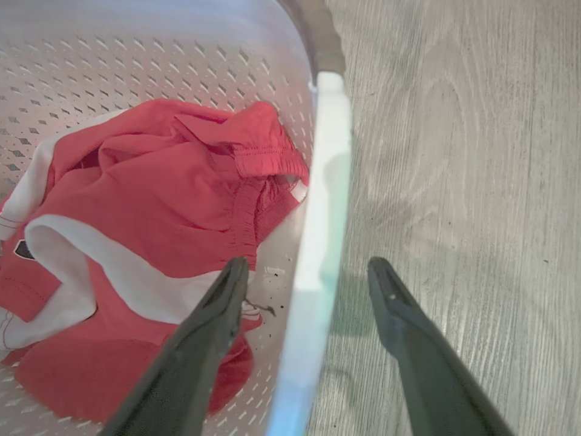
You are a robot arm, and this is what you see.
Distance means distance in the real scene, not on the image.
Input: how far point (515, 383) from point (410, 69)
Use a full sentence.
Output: Point (410, 69) lies at a distance from point (515, 383) of about 25.0 centimeters.
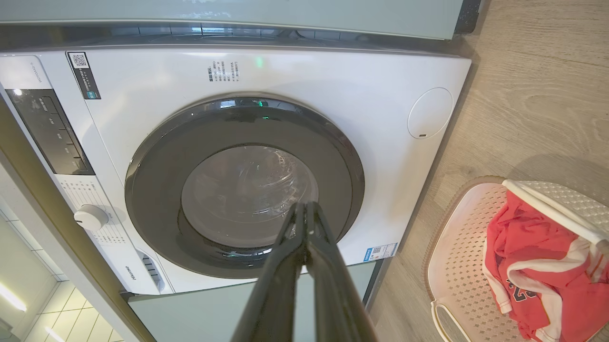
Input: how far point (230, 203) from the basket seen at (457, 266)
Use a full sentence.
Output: The basket seen at (457, 266) lies at a distance from point (230, 203) of about 49.8 centimeters.
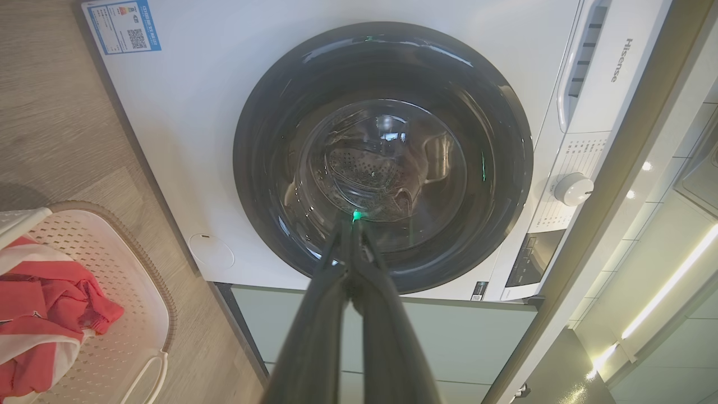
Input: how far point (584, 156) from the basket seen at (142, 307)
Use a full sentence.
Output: The basket seen at (142, 307) lies at a distance from point (584, 156) of about 72.9 centimeters.
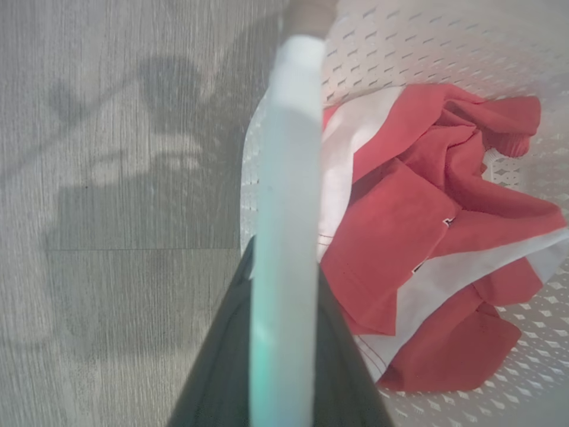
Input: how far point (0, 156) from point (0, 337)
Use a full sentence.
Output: Point (0, 337) lies at a distance from point (0, 156) of about 12.9 centimeters.
